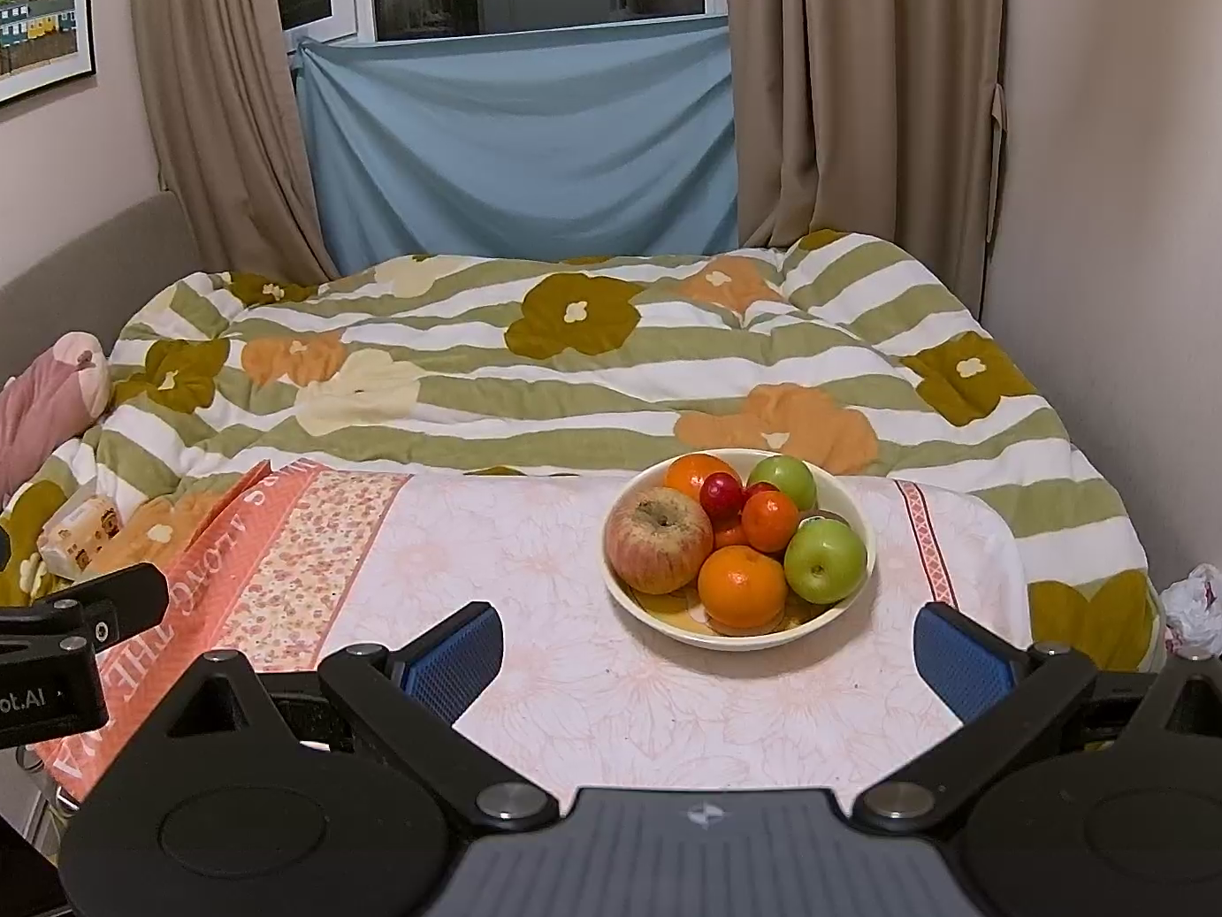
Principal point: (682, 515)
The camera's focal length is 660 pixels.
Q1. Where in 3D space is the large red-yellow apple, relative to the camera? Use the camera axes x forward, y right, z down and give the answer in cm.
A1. (42.2, -2.7, 5.5)

